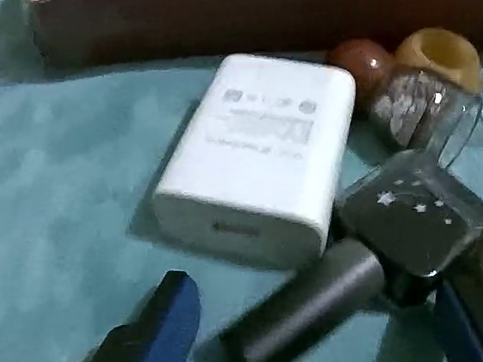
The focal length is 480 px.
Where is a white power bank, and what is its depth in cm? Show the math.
Location: (251, 178)
Endpoints: (180, 141), (339, 174)
Span in pixels = √((339 − 180)² + (174 − 141)²) = 162 px
True span ≈ 4.3 cm
Distance from the camera = focal length × true span / span in pixels = 480 × 4.3 / 162 = 12.7 cm
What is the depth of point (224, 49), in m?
0.18
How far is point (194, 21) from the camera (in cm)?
16.3
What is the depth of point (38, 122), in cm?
15.3
